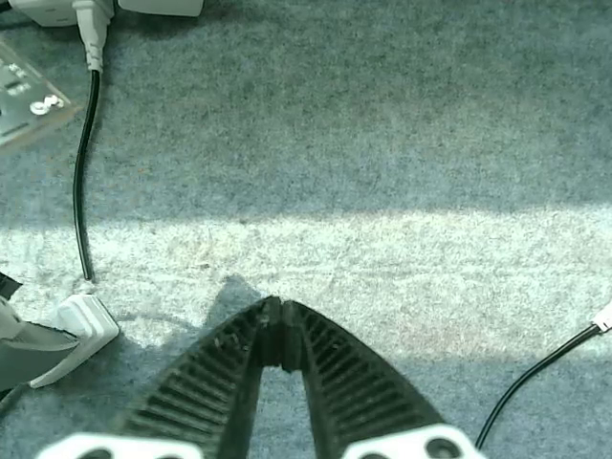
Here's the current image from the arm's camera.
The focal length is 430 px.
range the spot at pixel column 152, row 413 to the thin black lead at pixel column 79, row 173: 22.0 cm
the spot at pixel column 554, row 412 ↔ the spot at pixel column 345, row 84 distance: 23.3 cm
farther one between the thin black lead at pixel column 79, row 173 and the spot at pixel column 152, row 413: the thin black lead at pixel column 79, row 173
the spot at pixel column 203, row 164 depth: 26.7 cm
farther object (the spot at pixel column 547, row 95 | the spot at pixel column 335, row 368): the spot at pixel column 547, row 95
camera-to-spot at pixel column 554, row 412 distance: 25.0 cm
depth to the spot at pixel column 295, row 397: 24.8 cm
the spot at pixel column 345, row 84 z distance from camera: 27.7 cm
